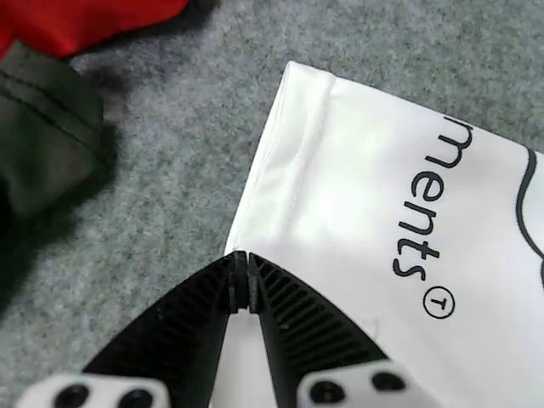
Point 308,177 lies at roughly 142 millimeters from the camera.
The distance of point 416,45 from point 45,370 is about 189 millimeters.
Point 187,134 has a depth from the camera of 149 millimeters.
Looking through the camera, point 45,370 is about 139 millimeters away.
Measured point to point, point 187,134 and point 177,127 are 5 millimeters apart.
